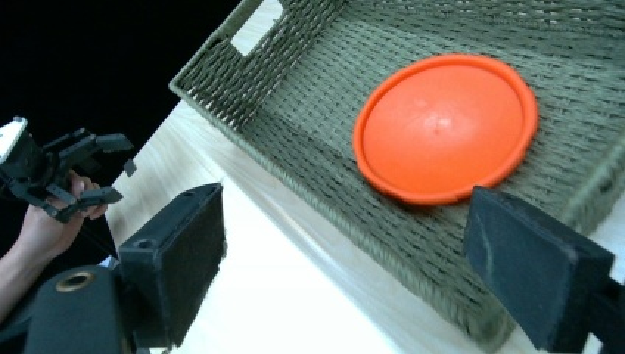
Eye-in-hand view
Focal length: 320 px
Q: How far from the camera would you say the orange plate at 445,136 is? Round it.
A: 28 centimetres
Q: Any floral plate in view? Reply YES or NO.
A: NO
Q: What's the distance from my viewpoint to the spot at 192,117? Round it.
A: 55 centimetres
